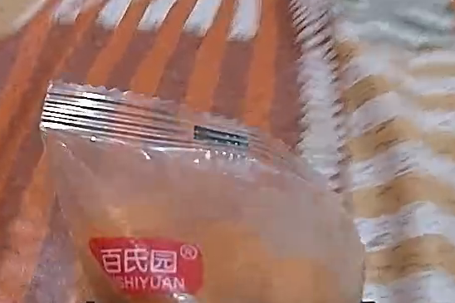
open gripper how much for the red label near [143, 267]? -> Approximately 1 centimeter.
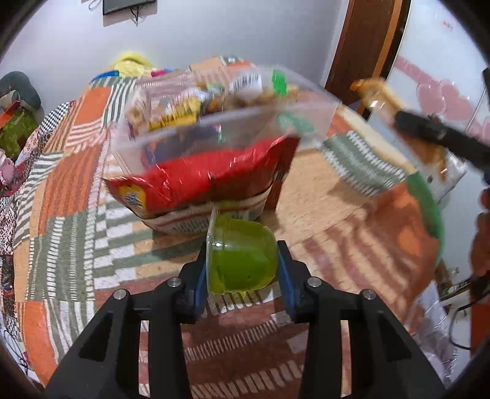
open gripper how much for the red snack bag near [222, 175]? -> Approximately 3 centimeters.
